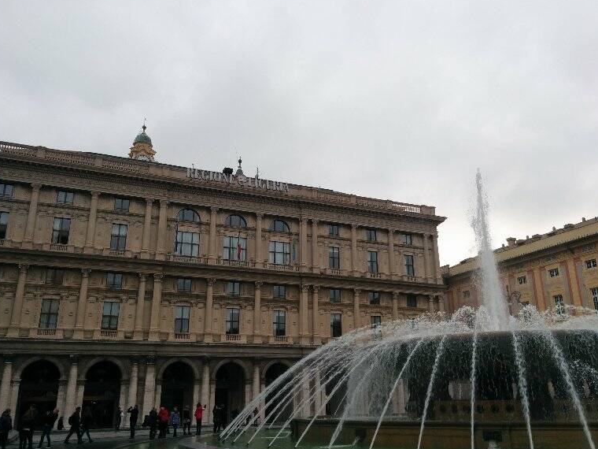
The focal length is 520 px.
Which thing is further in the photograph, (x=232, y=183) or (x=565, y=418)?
(x=232, y=183)

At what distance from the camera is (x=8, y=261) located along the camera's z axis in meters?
34.2

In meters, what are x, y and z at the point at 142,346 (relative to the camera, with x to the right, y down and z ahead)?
(-10.61, 8.26, 35.47)

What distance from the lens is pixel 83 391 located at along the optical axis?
3355 centimetres

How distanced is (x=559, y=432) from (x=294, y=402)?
29.1 m

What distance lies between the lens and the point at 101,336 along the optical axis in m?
35.0

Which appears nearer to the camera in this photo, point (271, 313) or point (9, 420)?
point (9, 420)

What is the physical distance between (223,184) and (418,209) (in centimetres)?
1908

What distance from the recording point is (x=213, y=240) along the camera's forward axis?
4005cm

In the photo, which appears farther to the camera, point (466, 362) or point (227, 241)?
point (227, 241)

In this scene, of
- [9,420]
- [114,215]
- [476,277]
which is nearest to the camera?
[9,420]

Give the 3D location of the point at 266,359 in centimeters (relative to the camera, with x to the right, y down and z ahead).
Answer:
(-244, 1008, 3888)

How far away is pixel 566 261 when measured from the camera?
44.7 meters

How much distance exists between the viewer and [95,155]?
3856cm

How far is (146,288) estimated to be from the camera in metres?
37.1

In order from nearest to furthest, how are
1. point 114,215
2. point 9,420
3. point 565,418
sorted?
1. point 565,418
2. point 9,420
3. point 114,215

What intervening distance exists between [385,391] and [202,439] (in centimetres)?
856

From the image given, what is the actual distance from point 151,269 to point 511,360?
92.3 ft

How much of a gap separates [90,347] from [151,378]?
443 cm

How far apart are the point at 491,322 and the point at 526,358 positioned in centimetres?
606

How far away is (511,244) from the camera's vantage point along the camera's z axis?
53.6 metres

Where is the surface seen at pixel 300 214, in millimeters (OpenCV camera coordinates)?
(167, -823, 43626)

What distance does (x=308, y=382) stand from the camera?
38182 millimetres
